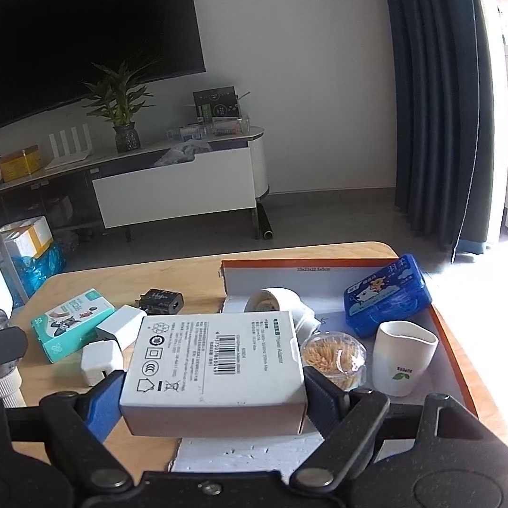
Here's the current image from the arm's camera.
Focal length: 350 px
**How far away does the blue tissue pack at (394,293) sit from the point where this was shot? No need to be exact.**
approx. 30 cm

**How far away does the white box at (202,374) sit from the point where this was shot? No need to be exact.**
approx. 12 cm

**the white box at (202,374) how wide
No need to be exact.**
approx. 6 cm

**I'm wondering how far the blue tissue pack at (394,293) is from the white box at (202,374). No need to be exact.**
approx. 25 cm

